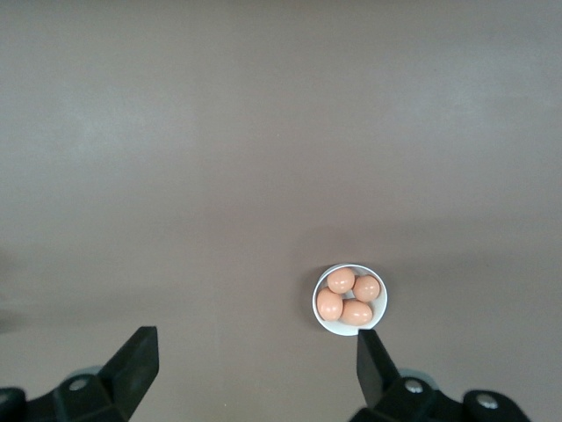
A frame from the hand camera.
distance from camera to the bowl at pixel <350, 301> (cm) = 54.2
the bowl at pixel <350, 301> offset left or right (cm; positive means right) = 12.3
